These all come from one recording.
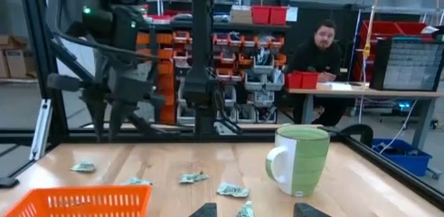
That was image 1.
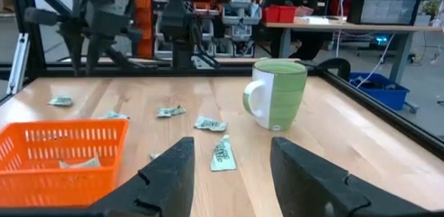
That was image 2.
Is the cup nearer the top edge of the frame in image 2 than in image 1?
Yes

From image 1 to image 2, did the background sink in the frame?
No

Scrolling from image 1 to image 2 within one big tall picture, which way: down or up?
Down

